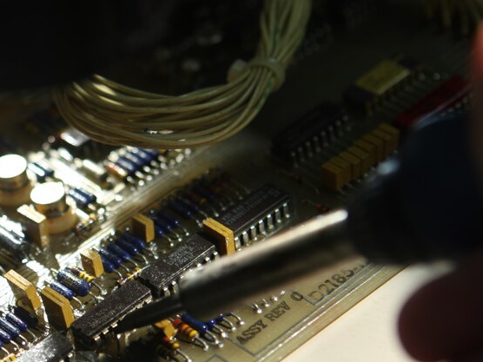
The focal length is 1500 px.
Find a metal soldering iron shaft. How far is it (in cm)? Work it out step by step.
Position in the image: (253, 270)
Endpoints: (118, 329), (346, 231)
Size in the image = √((346 − 118)² + (329 − 231)²) = 248 px
Actual size ≈ 4.3 cm
Distance = focal length × actual size / size in the image = 1500 × 4.3 / 248 = 26.0 cm
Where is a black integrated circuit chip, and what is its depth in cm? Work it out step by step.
Position in the image: (253, 216)
Endpoints: (213, 237), (289, 196)
Size in the image = √((289 − 213)² + (237 − 196)²) = 86 px
Actual size ≈ 1.8 cm
Distance = focal length × actual size / size in the image = 1500 × 1.8 / 86 = 31.4 cm
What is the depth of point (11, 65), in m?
0.234
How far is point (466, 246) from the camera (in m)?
0.229
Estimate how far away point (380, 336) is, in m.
0.280
